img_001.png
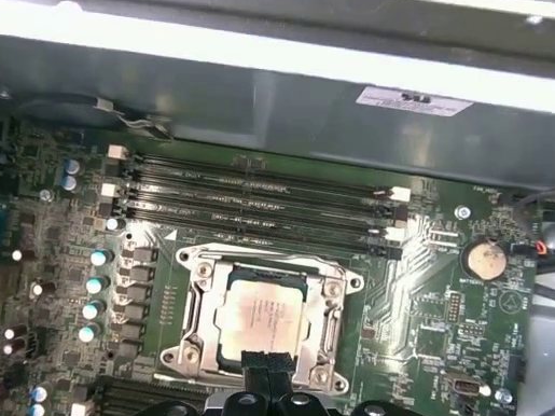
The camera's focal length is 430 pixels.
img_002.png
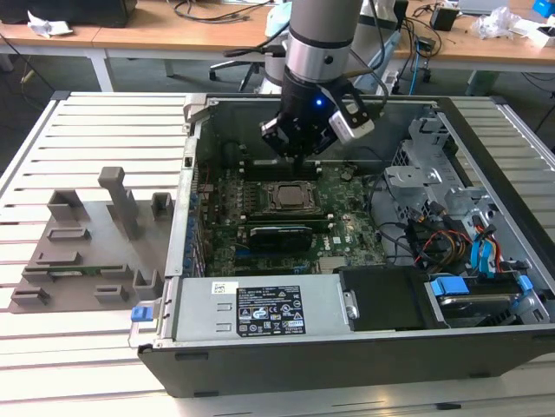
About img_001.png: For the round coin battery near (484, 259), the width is 1 inch.
